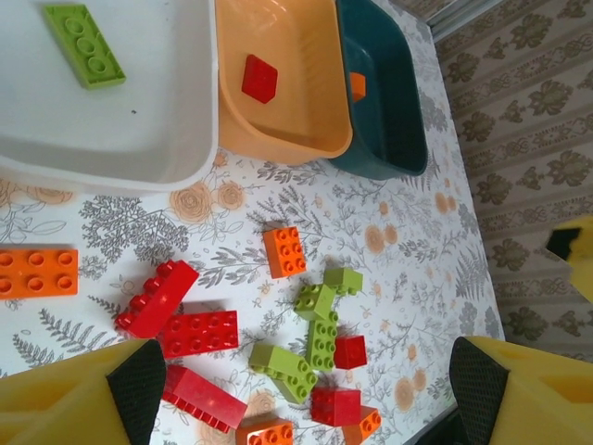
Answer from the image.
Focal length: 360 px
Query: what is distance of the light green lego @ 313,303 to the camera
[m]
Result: 0.36 m
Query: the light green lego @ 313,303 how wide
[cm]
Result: 4 cm
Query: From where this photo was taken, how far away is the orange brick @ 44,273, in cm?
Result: 23 cm
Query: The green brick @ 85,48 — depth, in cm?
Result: 28 cm
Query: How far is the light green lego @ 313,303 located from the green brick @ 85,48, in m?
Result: 0.29 m
